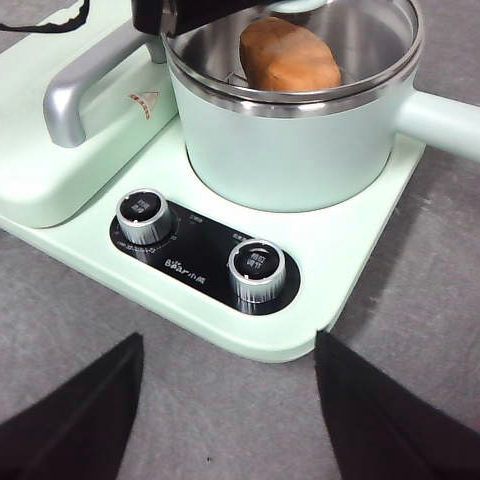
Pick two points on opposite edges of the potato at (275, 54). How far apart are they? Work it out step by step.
Physical span ≈ 5.9 cm
Endpoints: (239, 54), (332, 54)
Span in the image = 332 - 239 = 93 px
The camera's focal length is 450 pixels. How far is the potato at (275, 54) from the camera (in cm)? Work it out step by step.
Distance from the camera = focal length × physical span / span in the image = 450 × 5.9 / 93 = 28.5 cm
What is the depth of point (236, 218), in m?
0.307
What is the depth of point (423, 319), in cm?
31.0
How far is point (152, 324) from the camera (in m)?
0.323
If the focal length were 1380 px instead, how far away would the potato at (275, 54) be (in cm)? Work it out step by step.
Distance from the camera = focal length × physical span / span in the image = 1380 × 5.9 / 93 = 87.5 cm
